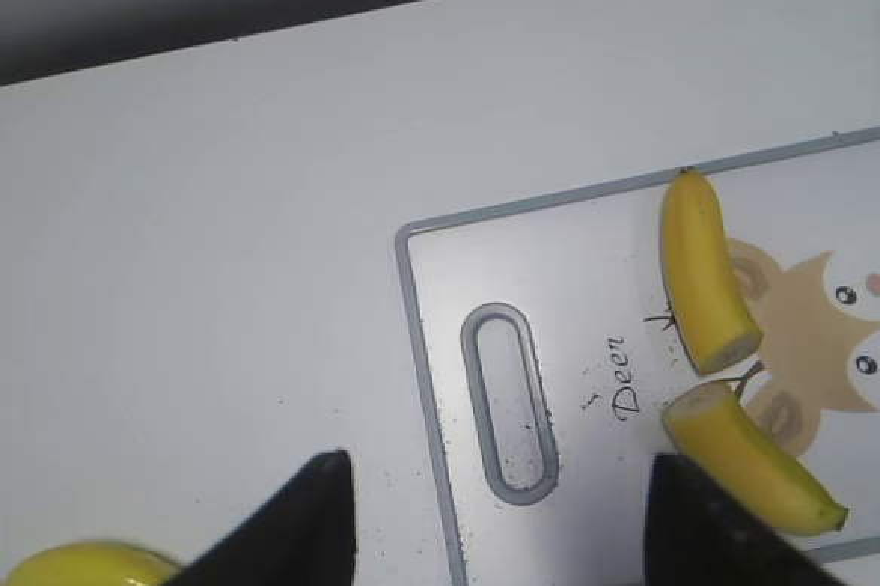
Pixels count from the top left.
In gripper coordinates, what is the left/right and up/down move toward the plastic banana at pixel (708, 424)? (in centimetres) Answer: 10.3 centimeters to the right, then 10.1 centimeters down
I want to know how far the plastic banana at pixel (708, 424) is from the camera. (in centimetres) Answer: Roughly 35.2 centimeters
